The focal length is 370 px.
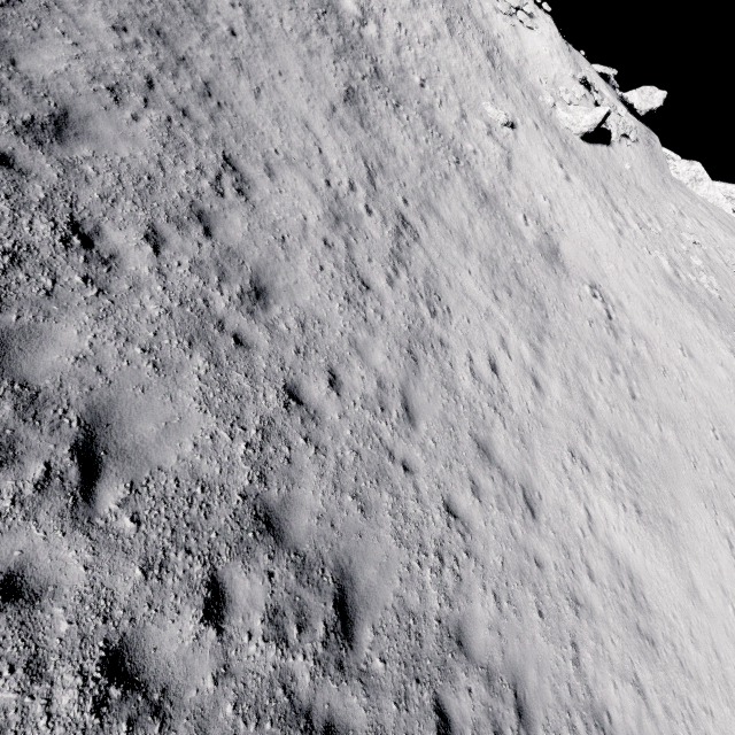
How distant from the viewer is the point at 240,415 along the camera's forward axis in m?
5.92

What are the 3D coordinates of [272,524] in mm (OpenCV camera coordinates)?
(-1408, 2329, 5461)

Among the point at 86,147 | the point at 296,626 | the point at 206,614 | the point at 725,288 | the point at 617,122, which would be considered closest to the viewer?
the point at 206,614

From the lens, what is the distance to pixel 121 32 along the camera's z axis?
8.18 m

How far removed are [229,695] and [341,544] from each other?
228 centimetres

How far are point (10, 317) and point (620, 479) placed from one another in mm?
15203

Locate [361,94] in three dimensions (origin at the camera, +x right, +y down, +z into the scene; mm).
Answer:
(-250, -10785, 14531)

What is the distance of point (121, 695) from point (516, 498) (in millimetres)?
8210

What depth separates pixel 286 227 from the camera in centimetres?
873

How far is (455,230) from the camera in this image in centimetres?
1399

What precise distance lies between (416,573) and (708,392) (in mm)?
18818

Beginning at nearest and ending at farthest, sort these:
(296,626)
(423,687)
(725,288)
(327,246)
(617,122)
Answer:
(296,626) < (423,687) < (327,246) < (725,288) < (617,122)

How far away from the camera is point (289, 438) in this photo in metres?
6.28

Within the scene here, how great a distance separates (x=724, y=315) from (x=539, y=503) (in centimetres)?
2319

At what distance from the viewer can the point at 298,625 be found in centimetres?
506

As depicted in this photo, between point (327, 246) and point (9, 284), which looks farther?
point (327, 246)

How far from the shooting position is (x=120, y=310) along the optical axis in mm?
5488

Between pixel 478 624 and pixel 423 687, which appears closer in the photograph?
pixel 423 687

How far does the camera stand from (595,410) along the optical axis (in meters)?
12.9

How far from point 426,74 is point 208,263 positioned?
60.9 ft

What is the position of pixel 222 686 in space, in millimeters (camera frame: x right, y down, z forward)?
(-1691, 3709, 4277)

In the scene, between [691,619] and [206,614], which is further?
[691,619]

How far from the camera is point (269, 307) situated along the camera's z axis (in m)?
7.30
